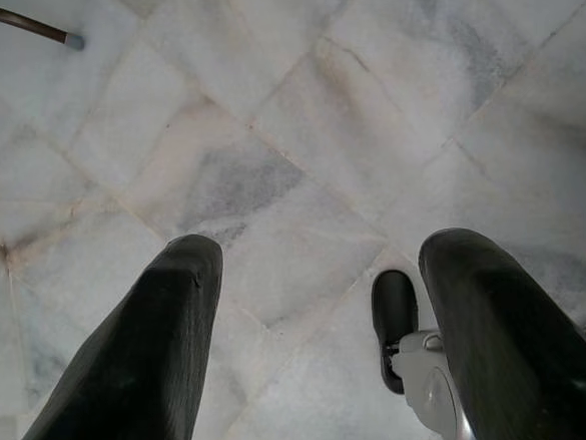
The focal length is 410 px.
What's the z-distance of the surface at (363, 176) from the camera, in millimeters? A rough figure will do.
665
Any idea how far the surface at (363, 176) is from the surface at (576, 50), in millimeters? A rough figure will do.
375
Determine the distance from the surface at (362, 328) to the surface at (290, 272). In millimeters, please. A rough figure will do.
147
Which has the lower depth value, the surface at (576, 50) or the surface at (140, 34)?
surface at (576, 50)
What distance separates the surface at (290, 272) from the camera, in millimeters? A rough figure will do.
680
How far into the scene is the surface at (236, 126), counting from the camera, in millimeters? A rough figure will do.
698
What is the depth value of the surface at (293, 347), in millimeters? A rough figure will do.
675
